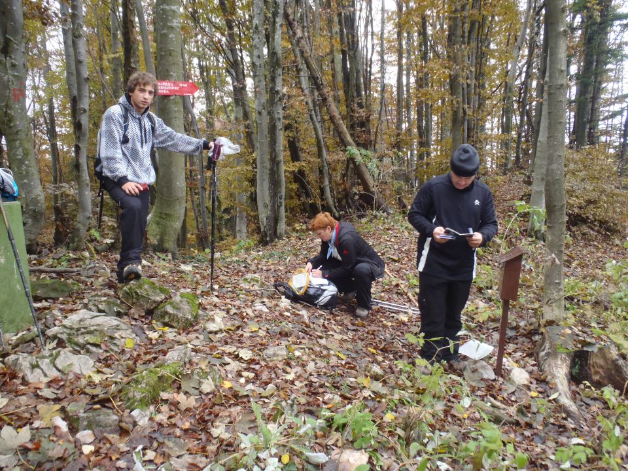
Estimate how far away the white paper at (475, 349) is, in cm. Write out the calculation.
Opposite edges: (462, 345), (488, 355)
Physical span: about 32.6 cm
Span in the image = sqrt((488 - 462)^2 + (355 - 345)^2) = 28 px
Focal length: about 390 px
Depth = focal length * physical span / span in the image = 390 * 32.6 / 28 = 454.1 cm
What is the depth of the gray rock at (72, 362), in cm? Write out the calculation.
Opposite edges: (55, 358), (93, 370)
Physical span: about 29.1 cm
Span in the image = sqrt((93 - 55)^2 + (370 - 358)^2) = 40 px
Depth = focal length * physical span / span in the image = 390 * 29.1 / 40 = 283.7 cm
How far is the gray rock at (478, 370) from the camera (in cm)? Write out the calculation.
Opposite edges: (462, 372), (494, 372)
Physical span: about 33.0 cm
Span in the image = 494 - 462 = 32 px
Depth = focal length * physical span / span in the image = 390 * 33.0 / 32 = 402.2 cm
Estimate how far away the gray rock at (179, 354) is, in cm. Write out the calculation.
Opposite edges: (165, 356), (190, 356)
Physical span: about 19.9 cm
Span in the image = 190 - 165 = 25 px
Depth = focal length * physical span / span in the image = 390 * 19.9 / 25 = 310.4 cm
